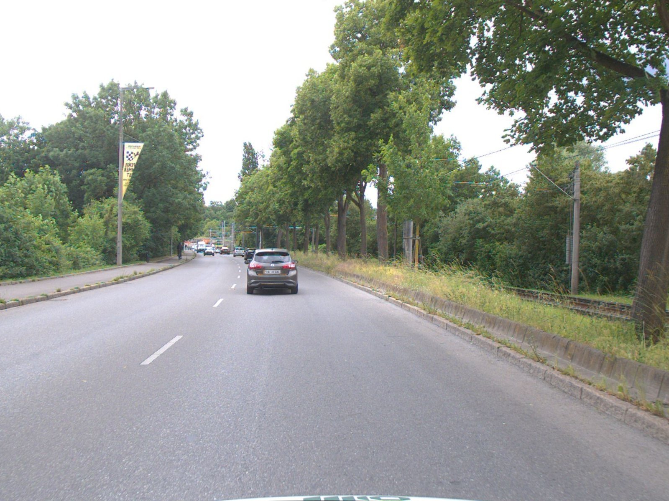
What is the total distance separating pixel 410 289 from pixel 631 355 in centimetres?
1230

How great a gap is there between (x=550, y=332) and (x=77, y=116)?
62.6 metres

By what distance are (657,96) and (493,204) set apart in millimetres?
46426

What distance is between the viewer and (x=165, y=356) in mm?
9506

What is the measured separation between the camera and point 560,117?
1191cm

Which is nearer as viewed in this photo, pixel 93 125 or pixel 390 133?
pixel 390 133

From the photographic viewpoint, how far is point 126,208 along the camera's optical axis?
4984cm

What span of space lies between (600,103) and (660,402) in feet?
24.0

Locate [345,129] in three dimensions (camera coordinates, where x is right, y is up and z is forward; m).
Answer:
(0.55, 5.84, 34.18)

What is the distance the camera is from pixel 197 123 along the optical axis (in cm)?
6576

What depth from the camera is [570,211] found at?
46.2 meters

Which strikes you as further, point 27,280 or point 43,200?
point 43,200

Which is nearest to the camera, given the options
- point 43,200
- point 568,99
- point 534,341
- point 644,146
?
point 534,341

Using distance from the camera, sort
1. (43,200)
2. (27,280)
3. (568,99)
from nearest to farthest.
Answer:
(568,99) < (27,280) < (43,200)

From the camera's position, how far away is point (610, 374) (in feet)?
23.9

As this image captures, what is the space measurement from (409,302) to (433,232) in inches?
2025

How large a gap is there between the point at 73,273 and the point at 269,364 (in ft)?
81.5

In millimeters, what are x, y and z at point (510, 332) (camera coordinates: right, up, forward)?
(2852, -1266, 11019)

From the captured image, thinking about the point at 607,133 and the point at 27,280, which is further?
the point at 27,280

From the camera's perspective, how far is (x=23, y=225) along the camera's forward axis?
25.9 metres

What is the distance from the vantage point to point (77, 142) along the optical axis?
62.3 meters

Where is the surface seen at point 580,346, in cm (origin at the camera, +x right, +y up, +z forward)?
(307, -114, 850)

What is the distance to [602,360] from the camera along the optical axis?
7876 millimetres
